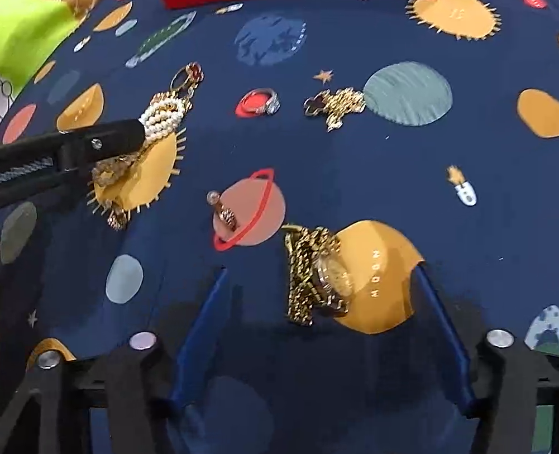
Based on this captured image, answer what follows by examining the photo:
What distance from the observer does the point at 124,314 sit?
0.153 metres

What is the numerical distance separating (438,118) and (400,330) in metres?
0.107

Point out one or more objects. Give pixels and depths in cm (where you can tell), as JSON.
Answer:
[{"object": "pearls", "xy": [163, 115], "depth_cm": 19.3}, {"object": "small pearl ring", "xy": [225, 215]}, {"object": "gold chain watch", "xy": [320, 280]}]

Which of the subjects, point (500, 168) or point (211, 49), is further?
point (211, 49)

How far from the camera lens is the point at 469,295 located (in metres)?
0.121

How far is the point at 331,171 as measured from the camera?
0.159m

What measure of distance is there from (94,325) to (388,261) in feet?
0.477

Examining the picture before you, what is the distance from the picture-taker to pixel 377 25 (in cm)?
19.4

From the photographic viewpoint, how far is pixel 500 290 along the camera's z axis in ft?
0.387

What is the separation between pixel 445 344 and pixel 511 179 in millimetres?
101

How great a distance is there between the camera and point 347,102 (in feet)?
0.568

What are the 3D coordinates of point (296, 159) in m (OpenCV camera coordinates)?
(0.008, -0.033, 0.166)

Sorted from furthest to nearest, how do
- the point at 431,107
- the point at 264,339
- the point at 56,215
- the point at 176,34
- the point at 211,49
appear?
the point at 176,34, the point at 211,49, the point at 56,215, the point at 431,107, the point at 264,339

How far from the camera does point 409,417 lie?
0.359 feet

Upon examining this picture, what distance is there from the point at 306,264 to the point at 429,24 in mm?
180

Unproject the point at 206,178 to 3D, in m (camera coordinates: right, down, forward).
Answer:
(-0.038, -0.024, 0.174)

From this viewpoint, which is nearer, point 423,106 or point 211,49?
point 423,106

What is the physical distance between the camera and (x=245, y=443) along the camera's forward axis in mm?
119
